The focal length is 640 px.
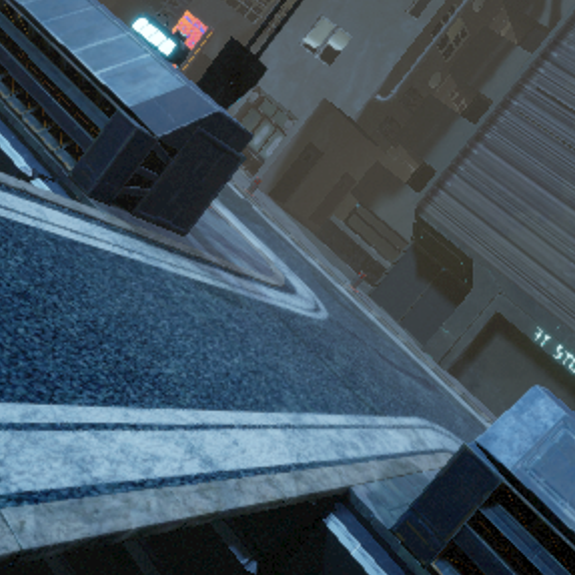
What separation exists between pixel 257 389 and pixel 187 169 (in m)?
4.21

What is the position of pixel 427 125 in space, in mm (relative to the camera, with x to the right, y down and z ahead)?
(5030, -5674, 22146)

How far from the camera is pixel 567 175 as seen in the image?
53.5 ft

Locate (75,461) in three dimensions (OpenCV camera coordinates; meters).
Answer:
(-1.27, 1.10, 4.30)

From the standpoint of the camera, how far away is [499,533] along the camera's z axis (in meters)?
5.91

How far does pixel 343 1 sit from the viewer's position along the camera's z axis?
2319cm

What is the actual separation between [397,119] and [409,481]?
1817cm

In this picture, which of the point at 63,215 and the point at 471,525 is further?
the point at 63,215

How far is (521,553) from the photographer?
18.9 feet

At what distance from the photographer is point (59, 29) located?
34.9 feet

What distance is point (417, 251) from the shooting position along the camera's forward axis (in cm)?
1904

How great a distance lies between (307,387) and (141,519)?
445cm

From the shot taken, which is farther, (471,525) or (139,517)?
(471,525)

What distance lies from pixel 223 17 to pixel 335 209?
27.9 ft

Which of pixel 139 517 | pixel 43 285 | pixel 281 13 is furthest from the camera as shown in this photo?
pixel 281 13

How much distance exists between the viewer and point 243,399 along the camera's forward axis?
6.78 metres

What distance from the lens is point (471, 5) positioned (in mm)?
22007

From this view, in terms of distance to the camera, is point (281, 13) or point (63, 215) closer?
point (63, 215)

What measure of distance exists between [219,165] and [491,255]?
9.38 meters

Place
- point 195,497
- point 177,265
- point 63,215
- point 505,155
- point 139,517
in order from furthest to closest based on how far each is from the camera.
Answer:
1. point 505,155
2. point 177,265
3. point 63,215
4. point 195,497
5. point 139,517

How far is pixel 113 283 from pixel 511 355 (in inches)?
479

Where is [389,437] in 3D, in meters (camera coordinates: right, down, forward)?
(1.48, 2.13, 8.85)

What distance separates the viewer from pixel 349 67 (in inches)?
885
